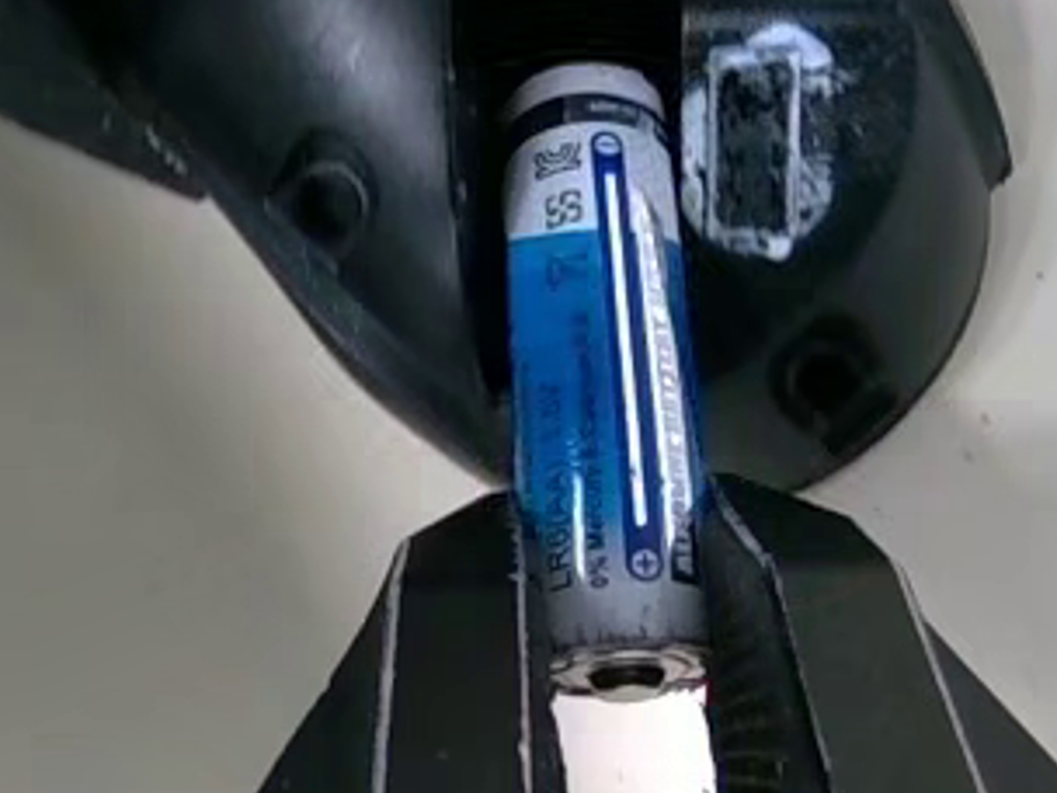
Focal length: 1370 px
The battery at pixel 610,474 is approximately 0.5 inches in width.
From the viewpoint of this photo, the battery at pixel 610,474 is 3.7 inches away.
